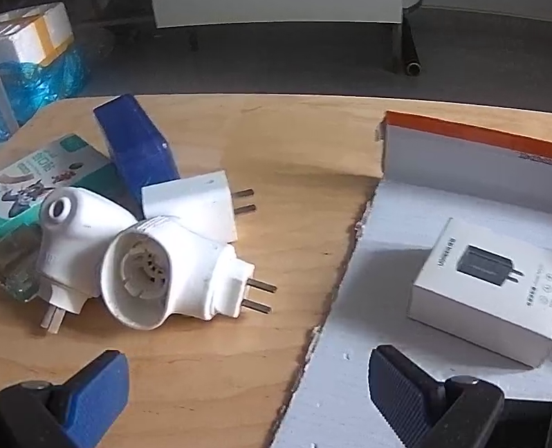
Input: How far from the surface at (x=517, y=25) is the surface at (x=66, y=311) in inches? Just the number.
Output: 64
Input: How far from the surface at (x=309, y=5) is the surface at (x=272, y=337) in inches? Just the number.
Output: 41
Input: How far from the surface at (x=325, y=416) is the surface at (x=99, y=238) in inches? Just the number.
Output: 6
